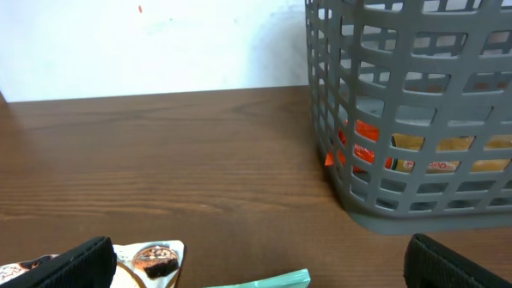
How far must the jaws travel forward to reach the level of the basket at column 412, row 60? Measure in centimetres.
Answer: 9.8 centimetres.
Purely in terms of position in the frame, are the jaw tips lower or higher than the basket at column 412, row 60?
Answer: Lower.
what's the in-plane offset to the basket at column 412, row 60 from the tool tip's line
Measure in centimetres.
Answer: Right 9.8 centimetres, up 5.1 centimetres.
